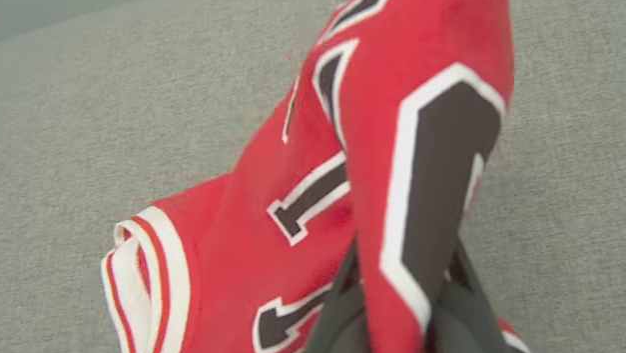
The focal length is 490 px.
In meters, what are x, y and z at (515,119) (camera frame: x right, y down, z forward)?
(0.086, -0.024, 0.200)

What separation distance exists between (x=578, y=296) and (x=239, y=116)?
0.165 meters

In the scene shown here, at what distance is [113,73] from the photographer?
0.886 feet

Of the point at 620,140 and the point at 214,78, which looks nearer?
the point at 620,140

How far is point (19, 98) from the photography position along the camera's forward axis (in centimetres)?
28.1

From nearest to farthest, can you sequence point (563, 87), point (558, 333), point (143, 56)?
point (558, 333), point (563, 87), point (143, 56)

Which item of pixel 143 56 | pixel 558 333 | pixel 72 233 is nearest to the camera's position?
pixel 558 333

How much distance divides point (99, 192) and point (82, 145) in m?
0.029

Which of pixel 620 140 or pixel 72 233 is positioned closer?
pixel 620 140

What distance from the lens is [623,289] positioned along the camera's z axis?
0.166 metres

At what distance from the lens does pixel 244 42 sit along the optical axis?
256mm

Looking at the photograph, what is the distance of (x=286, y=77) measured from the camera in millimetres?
239

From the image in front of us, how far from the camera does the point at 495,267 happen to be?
18.1 centimetres

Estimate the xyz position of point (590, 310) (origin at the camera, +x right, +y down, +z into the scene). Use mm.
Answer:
(101, 49, 167)

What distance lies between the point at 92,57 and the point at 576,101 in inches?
9.60

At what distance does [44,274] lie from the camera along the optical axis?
0.770 ft

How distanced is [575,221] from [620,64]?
0.075 metres

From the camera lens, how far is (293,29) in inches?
9.87

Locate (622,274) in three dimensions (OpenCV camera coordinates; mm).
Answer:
(114, 36, 167)

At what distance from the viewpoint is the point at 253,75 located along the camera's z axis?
0.806 ft

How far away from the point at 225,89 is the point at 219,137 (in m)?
0.026

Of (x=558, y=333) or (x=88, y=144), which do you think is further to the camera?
(x=88, y=144)

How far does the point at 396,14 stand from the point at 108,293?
7.24 inches
